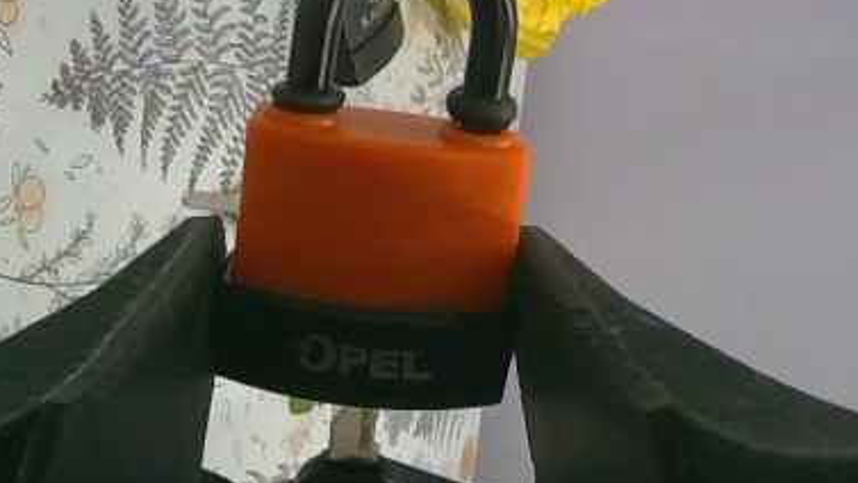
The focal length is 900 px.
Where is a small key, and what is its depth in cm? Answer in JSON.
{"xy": [353, 427], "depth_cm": 16.0}
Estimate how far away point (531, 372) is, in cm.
13.1
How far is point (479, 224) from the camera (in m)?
0.13
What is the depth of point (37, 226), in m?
0.26
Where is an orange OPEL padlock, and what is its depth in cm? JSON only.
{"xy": [363, 295], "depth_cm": 12.7}
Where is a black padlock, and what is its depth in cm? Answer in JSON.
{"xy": [374, 33], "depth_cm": 40.1}
